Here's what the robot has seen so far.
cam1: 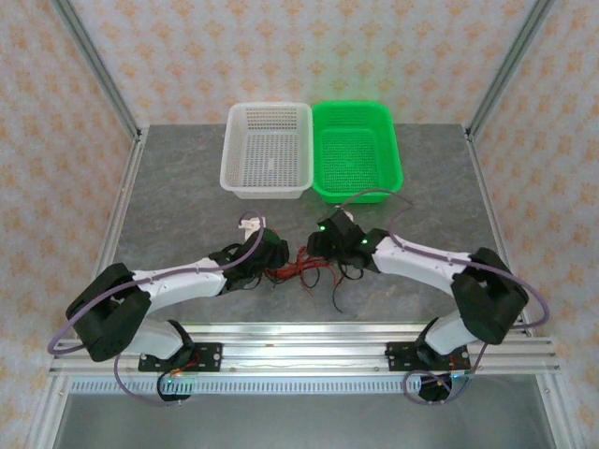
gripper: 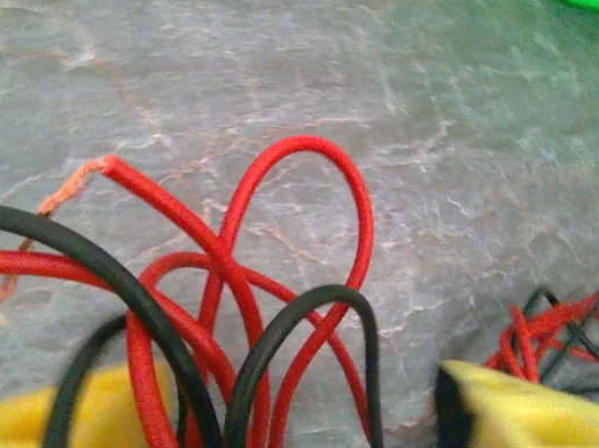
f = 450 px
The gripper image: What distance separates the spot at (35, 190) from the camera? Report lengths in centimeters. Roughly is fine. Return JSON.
{"value_cm": 14}

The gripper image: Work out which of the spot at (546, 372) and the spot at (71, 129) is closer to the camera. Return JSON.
{"value": "spot at (71, 129)"}

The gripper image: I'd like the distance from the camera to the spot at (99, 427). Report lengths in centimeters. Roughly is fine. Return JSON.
{"value_cm": 7}

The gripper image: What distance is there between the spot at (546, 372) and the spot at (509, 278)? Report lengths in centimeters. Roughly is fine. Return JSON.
{"value_cm": 4}

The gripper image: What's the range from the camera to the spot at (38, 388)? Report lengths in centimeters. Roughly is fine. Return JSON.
{"value_cm": 12}

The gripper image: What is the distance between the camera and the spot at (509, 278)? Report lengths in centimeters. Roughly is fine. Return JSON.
{"value_cm": 18}

